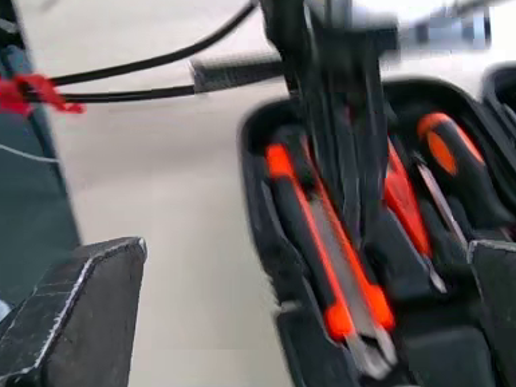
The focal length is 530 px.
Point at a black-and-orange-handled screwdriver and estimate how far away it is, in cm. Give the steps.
Position in the image: (457, 162)
Edges: (445, 186), (484, 161)
Size in the image = sqrt((484 - 445)**2 + (186 - 161)**2) = 46 px
Actual size ~ 2.3 cm
Depth = focal length * actual size / size in the image = 530 * 2.3 / 46 = 26.5 cm
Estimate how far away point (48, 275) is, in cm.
7.4
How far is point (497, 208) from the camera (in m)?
0.251
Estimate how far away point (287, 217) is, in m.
0.264
